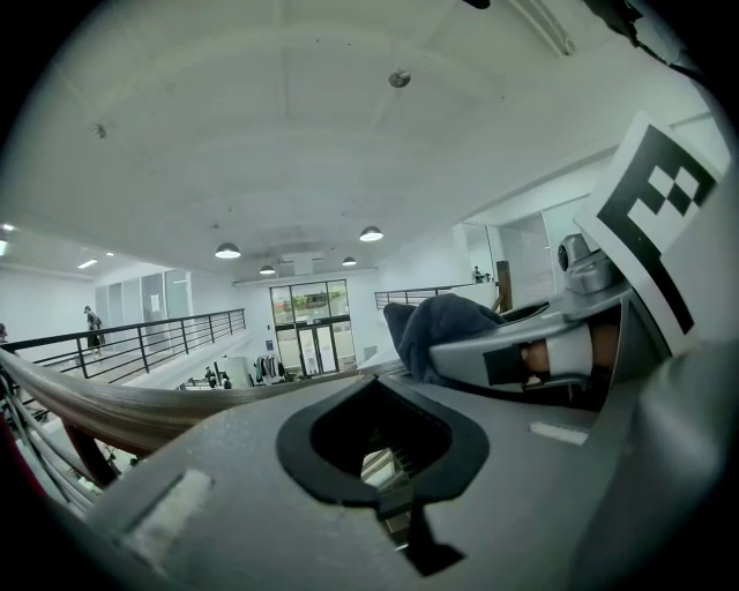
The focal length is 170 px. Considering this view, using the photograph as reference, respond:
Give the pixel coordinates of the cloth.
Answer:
[446, 329]

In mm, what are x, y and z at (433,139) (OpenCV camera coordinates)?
(1083, -2722, 2424)

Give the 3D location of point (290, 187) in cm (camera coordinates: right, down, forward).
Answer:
(-176.1, -225.5, 323.9)

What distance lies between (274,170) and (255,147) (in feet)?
2.063

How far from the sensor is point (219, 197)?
109.22 inches

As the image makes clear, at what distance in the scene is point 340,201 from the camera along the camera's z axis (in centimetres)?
408.6

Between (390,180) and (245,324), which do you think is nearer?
(390,180)

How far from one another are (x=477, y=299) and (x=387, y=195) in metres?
3.391

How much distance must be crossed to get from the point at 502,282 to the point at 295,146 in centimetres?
391.3

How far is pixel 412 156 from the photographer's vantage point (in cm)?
286.1

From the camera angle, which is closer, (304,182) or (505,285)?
(505,285)

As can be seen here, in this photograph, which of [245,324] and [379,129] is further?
[245,324]

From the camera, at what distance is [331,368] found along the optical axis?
7796mm

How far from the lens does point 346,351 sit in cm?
804.3

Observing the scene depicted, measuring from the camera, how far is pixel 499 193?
193.8 cm

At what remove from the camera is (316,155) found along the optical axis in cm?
257.0

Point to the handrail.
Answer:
(104, 409)

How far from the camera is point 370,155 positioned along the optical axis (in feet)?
9.090

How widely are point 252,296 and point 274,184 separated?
17.473 feet
